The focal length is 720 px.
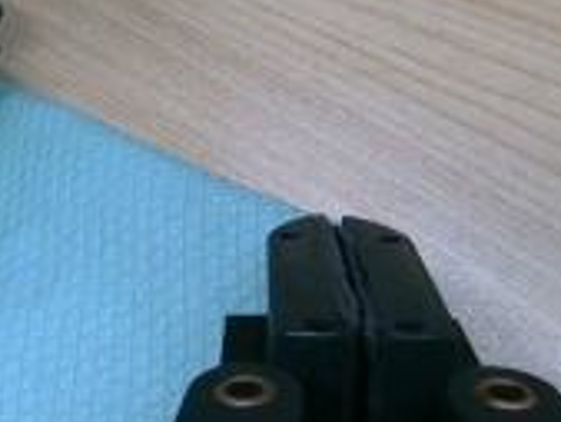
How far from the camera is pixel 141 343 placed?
0.121 m

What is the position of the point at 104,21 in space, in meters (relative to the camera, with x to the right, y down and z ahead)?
(-0.039, -0.042, 0.164)

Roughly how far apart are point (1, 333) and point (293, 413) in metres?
0.080

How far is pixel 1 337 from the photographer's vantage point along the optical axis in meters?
0.125

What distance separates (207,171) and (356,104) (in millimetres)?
32

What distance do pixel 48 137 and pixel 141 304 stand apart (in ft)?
0.142

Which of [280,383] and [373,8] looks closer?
[280,383]

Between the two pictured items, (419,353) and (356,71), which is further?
(356,71)

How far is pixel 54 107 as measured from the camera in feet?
0.490

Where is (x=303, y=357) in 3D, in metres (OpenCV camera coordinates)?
(0.002, 0.015, 0.073)

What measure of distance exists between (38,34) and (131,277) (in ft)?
0.229

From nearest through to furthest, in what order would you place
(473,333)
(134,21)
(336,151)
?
(473,333) → (336,151) → (134,21)

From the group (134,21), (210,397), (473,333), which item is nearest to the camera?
(210,397)

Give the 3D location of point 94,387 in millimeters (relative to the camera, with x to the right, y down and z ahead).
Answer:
(-31, 29, 118)

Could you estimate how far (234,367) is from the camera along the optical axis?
2.78 inches

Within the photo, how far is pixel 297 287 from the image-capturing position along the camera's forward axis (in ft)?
0.268

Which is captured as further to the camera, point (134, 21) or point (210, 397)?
point (134, 21)

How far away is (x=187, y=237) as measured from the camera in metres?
0.130

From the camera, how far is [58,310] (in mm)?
126

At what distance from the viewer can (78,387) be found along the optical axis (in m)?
0.118

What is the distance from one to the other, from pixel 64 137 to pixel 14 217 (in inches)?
0.75

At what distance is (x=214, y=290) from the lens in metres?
0.117

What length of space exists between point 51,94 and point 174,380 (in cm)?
7.3
